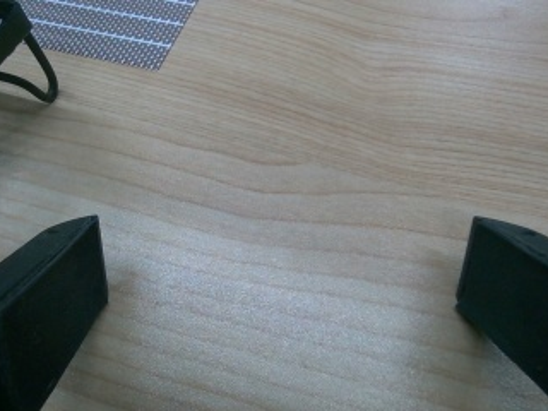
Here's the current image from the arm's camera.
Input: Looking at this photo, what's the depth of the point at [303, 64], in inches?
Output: It's 5 inches away.
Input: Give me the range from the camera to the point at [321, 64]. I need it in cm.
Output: Maybe 14 centimeters.
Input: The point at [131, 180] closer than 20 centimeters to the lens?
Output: Yes.
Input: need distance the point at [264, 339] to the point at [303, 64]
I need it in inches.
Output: I get 4 inches.
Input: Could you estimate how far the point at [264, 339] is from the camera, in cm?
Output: Approximately 9 centimeters.
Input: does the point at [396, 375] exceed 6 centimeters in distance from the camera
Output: Yes.
